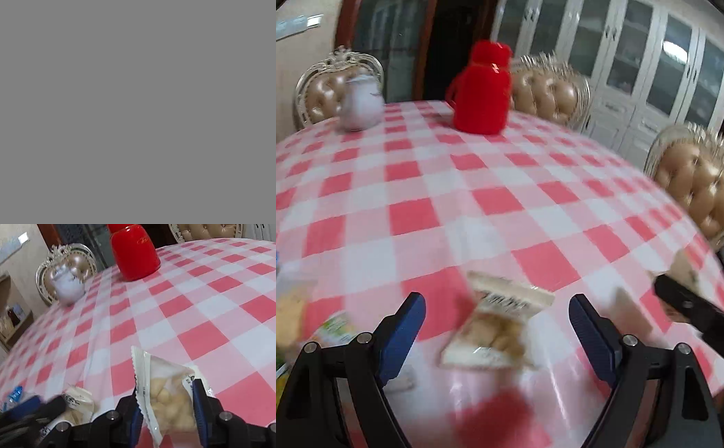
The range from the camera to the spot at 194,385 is 4in.
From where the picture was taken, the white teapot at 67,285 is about 23in away.
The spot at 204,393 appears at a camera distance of 4in.
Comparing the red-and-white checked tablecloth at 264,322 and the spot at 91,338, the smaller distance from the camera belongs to the red-and-white checked tablecloth at 264,322.
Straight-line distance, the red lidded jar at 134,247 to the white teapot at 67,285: 12in.
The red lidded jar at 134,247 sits 18in from the camera.
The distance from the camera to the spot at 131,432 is 3in.
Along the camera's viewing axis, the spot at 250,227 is 45in out.
